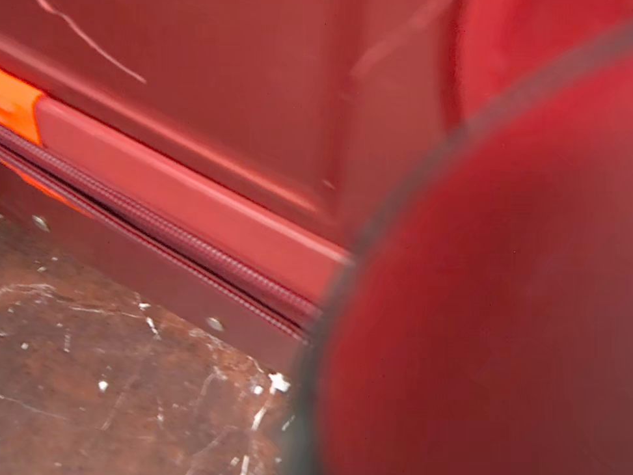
farther item, the spot at x=333, y=143 vs the spot at x=82, y=429	The spot at x=82, y=429.
3D distance between the spot at x=329, y=159 and the spot at x=186, y=317	0.17 m.
the spot at x=45, y=396 minus the spot at x=329, y=159 depth	0.14 m.
foreground pick, the spot at x=216, y=153 vs the spot at x=186, y=317	The spot at x=216, y=153.
the spot at x=43, y=296 distance from lens	0.26 m.
dist the spot at x=216, y=153 to the spot at x=45, y=396	0.18 m.
